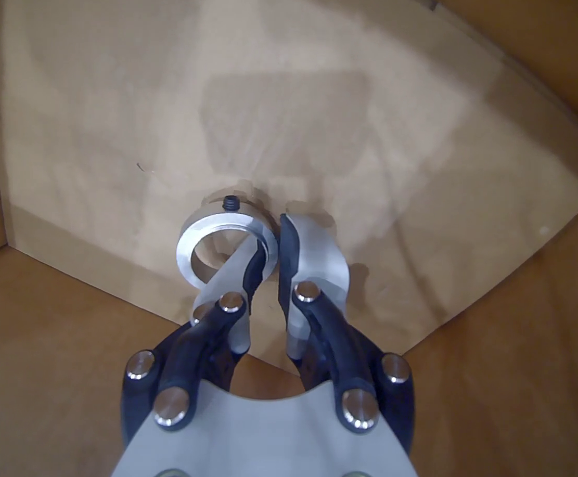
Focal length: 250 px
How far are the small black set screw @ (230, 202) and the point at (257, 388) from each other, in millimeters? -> 140 millimeters.
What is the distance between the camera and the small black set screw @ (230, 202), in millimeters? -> 111 millimeters.
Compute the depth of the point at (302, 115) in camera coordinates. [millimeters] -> 101 millimeters.
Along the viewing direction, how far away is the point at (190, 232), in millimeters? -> 111 millimeters.
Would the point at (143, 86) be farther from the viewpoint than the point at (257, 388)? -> No.
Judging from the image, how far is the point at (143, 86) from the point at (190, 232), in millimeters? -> 67 millimeters.
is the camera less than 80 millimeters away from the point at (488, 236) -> No.
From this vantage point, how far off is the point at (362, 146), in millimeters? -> 105 millimeters.
